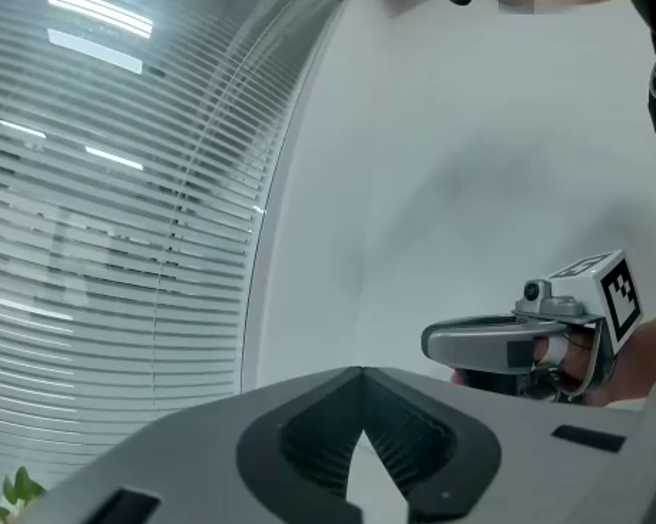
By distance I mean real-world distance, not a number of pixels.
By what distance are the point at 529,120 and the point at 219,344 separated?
0.865 m

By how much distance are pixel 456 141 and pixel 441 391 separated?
618 millimetres

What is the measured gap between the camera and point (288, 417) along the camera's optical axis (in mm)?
64

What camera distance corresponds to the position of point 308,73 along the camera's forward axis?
50.3 centimetres

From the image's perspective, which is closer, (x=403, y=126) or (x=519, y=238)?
(x=519, y=238)

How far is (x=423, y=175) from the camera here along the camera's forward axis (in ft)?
1.699

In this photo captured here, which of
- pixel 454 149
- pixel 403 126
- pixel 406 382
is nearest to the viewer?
pixel 406 382

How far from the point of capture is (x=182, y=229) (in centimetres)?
36.0

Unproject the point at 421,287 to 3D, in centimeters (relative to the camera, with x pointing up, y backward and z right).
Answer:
(-6.1, -47.7, 22.1)

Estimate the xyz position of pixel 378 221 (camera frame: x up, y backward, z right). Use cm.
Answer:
(11.6, -59.1, 14.1)

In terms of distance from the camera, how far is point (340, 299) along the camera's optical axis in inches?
22.12

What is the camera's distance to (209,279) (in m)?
0.390

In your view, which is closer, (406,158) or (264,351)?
(264,351)

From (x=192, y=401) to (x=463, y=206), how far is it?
70.4 cm

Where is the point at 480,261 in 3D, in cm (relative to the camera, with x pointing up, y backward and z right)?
(0.1, -39.3, 32.7)

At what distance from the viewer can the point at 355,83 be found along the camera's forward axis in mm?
616

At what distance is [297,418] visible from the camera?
0.065 m

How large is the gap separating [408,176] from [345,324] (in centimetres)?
44.5

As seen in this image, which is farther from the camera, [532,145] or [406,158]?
[406,158]

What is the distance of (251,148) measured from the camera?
1.412ft

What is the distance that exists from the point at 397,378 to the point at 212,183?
0.440m

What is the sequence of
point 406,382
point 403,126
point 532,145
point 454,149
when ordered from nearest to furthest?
point 406,382, point 532,145, point 454,149, point 403,126

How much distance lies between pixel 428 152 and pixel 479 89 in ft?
0.883
